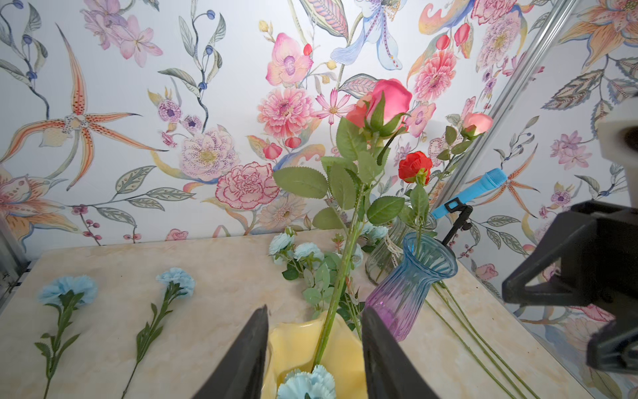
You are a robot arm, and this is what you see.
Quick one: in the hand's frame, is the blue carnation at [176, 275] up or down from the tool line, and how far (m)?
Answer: The TCP, moving up or down in the gripper frame to center on the blue carnation at [176, 275], needs to go 0.236 m down.
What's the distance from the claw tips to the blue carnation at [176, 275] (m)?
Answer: The blue carnation at [176, 275] sits 0.440 m from the gripper's fingertips.
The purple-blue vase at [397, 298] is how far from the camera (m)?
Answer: The distance from the camera to the purple-blue vase at [397, 298] comes out to 0.443 m.
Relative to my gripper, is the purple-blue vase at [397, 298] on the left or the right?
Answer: The side of the gripper that the purple-blue vase at [397, 298] is on is the right.
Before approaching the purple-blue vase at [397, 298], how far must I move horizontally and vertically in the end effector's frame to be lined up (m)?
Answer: The in-plane displacement from the gripper axis to the purple-blue vase at [397, 298] amounts to 0.162 m to the right and 0.284 m down.
